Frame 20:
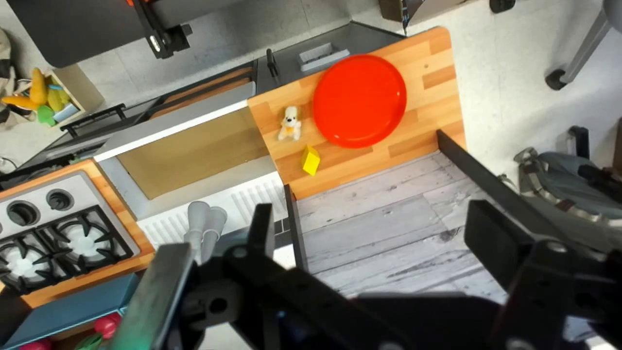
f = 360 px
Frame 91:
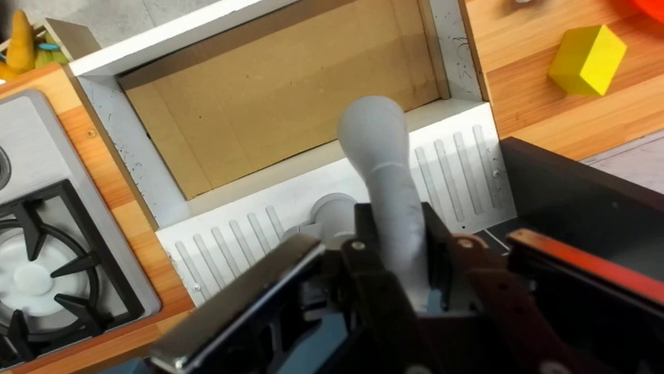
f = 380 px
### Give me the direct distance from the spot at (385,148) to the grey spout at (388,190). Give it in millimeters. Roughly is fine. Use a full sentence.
A string stretched from the spot at (385,148) to the grey spout at (388,190) would measure 25 mm.

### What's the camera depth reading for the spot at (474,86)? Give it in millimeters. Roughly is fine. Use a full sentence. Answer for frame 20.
Seen from the camera, the spot at (474,86) lies at a depth of 1360 mm.

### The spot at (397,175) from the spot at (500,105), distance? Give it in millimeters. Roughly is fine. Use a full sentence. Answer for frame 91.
The vector from the spot at (397,175) to the spot at (500,105) has a length of 227 mm.

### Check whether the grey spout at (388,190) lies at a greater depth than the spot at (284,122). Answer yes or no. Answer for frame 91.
No

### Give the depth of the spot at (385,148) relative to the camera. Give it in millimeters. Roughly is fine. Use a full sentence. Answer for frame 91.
Looking through the camera, the spot at (385,148) is about 171 mm away.

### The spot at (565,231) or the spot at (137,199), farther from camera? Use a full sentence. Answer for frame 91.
Of the spot at (565,231) and the spot at (137,199), the one with the larger depth is the spot at (137,199).

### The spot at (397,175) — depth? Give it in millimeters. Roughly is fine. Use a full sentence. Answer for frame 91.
The spot at (397,175) has a depth from the camera of 159 mm.

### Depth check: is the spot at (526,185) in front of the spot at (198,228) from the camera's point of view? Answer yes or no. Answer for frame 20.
No

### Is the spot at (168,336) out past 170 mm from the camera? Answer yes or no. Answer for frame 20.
No

